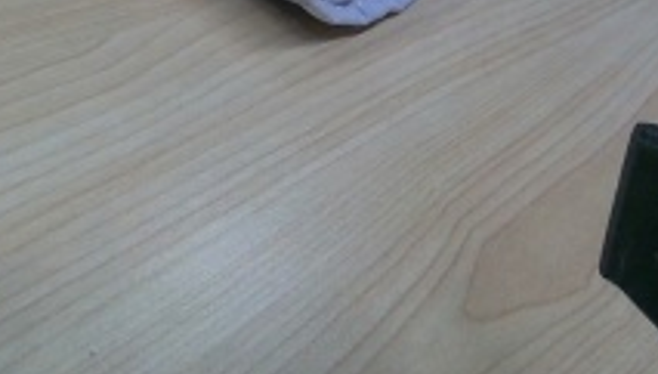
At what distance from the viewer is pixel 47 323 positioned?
13.2 centimetres

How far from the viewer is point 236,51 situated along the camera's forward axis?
210 mm

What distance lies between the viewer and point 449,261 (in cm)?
17.0

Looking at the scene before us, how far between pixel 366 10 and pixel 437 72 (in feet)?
0.105

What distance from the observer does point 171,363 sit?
134mm

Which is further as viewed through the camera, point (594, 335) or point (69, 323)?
point (594, 335)

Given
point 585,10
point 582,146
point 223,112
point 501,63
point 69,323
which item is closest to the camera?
point 69,323

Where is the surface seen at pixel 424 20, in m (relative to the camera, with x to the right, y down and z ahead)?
(0.034, -0.061, 0.247)

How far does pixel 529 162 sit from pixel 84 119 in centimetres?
12.6

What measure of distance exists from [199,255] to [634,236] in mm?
91

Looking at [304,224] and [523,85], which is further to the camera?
[523,85]

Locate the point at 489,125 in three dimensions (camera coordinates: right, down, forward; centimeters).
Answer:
(4.7, -1.9, 21.1)

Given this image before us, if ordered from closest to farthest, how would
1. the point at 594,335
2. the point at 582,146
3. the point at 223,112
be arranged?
the point at 594,335
the point at 223,112
the point at 582,146

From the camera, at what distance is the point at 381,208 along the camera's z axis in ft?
0.579

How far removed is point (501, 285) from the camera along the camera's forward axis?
0.168 m

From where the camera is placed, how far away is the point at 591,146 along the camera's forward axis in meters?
0.214

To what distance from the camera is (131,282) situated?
14.4cm

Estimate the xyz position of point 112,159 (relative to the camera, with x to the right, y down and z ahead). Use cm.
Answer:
(-5.6, -0.7, 16.7)

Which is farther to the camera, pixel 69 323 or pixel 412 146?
pixel 412 146

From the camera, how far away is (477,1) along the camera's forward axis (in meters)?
0.264

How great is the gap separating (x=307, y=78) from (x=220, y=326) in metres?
0.093

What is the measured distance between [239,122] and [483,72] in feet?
0.292

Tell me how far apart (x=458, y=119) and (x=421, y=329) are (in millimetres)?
78
